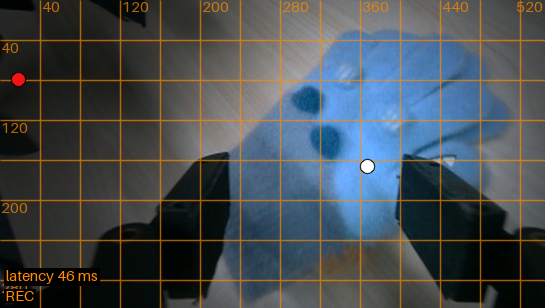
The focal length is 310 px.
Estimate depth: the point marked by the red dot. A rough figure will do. About 24 cm
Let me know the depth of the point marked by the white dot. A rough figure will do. About 13 cm
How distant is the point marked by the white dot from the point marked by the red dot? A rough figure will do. About 26 cm
